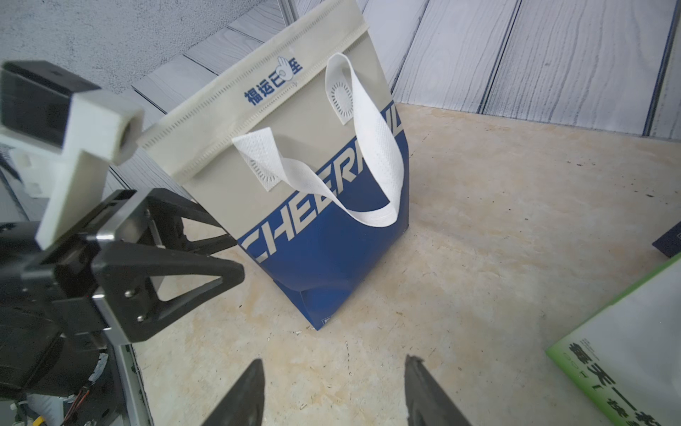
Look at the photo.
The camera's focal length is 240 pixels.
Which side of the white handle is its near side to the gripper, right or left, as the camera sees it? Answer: right
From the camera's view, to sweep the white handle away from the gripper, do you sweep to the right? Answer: no
